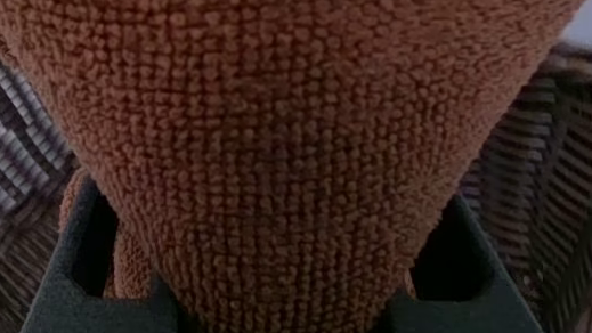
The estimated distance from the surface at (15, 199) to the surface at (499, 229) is 226 mm.
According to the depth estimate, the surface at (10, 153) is 356 mm from the camera.
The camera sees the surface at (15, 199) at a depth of 360 mm.
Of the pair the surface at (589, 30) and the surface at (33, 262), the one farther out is the surface at (33, 262).
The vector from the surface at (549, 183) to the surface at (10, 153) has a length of 244 mm.
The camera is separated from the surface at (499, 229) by 298 mm.
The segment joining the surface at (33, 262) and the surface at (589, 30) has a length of 258 mm.
